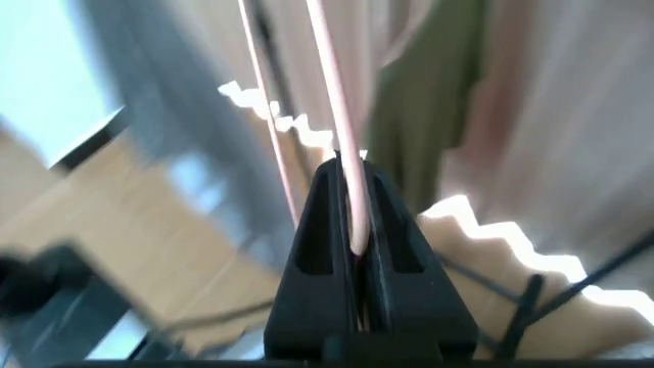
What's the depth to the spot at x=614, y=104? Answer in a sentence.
It's about 60.8 cm away.
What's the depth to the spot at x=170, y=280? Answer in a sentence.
It's about 126.0 cm away.
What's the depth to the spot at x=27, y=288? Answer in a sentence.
It's about 44.9 cm away.
